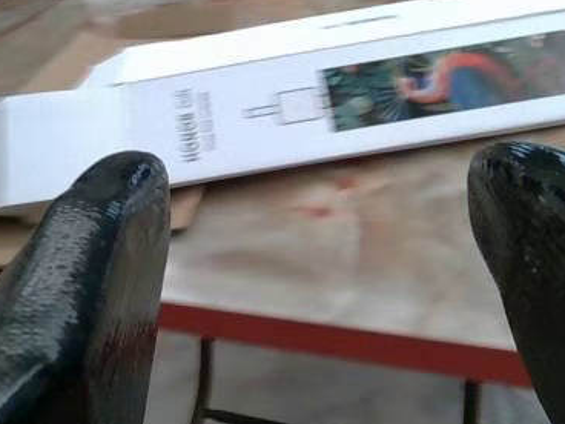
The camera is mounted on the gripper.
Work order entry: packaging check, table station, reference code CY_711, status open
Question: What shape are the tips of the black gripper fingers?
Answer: Rounded

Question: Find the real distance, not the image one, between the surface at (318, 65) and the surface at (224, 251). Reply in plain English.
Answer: Between the surface at (318, 65) and the surface at (224, 251), the distance is 9.4 centimeters.

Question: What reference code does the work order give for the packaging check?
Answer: CY_711

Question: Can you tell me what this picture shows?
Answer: Two dark gripper fingers are in front of a table with a red edge, where a long white box with a colourful picture on it is lying.

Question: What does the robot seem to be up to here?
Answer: Possibly reaching for or handling a box

